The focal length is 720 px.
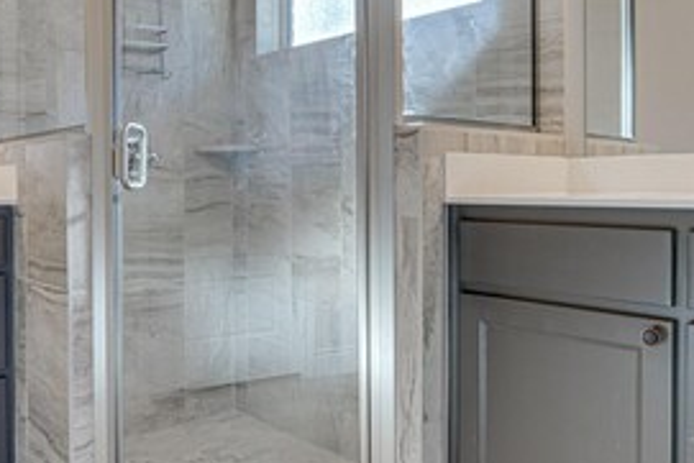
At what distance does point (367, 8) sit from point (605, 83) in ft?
2.32

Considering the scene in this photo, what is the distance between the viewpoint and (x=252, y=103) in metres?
2.35

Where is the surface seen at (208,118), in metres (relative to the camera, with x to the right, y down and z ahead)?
(-0.46, -0.37, 2.32)

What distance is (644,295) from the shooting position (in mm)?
1361

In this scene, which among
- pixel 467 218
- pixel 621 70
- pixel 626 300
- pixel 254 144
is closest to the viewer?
pixel 626 300

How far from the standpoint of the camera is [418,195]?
161cm

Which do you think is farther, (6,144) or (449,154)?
(6,144)

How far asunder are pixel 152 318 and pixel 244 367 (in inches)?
18.0

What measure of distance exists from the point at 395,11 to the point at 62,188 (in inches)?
37.0

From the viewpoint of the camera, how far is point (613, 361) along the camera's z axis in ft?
4.62

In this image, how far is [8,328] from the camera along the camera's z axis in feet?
6.62

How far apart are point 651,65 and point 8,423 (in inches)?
78.1

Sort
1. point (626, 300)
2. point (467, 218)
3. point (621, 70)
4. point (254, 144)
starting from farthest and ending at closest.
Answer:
point (254, 144) → point (621, 70) → point (467, 218) → point (626, 300)

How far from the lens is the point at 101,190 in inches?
70.8

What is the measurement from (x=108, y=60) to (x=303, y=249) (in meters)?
0.81

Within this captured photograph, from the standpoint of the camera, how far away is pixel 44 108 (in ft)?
7.06

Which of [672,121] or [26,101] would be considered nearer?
[672,121]

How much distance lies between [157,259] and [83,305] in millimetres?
399

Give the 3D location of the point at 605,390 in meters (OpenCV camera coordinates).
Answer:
(0.48, 0.30, 1.42)

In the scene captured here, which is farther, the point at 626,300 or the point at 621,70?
the point at 621,70

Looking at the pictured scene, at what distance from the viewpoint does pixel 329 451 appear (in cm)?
204

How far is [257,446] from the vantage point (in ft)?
7.80

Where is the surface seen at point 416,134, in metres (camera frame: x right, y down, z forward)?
(0.15, -0.22, 1.61)
